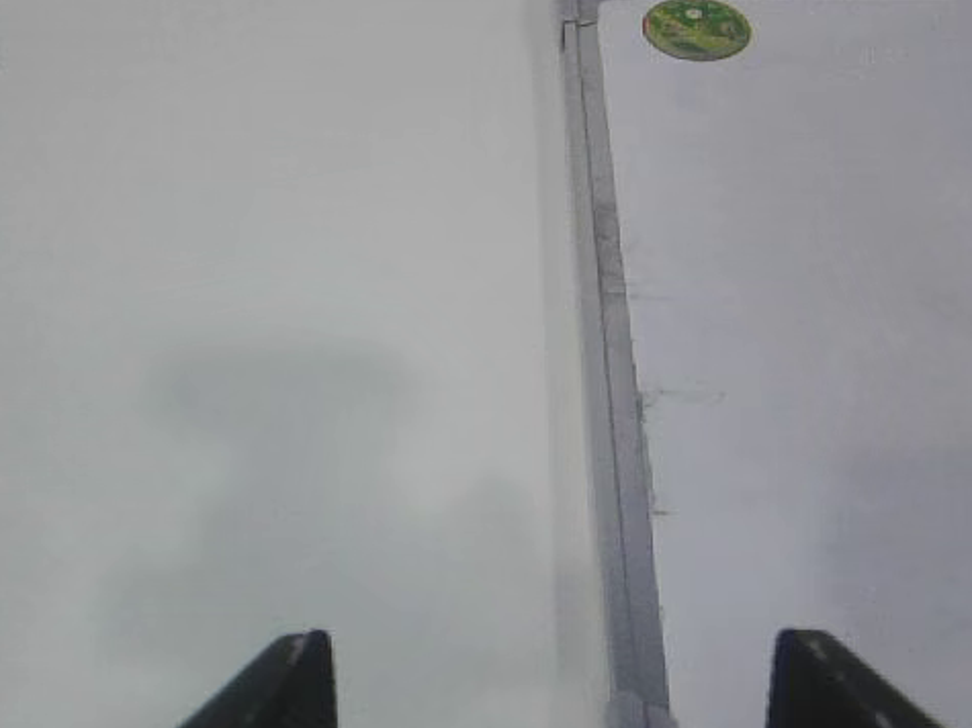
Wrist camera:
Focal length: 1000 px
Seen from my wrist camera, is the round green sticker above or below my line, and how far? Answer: up by 8.2 cm
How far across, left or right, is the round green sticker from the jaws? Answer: right by 7.0 cm
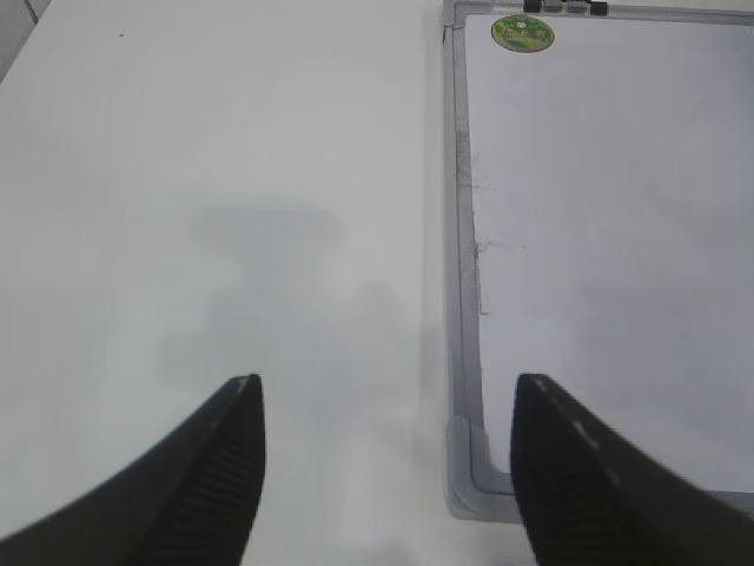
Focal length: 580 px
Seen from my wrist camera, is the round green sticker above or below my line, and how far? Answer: up by 7.6 cm
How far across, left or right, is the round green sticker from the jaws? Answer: right by 11.4 cm
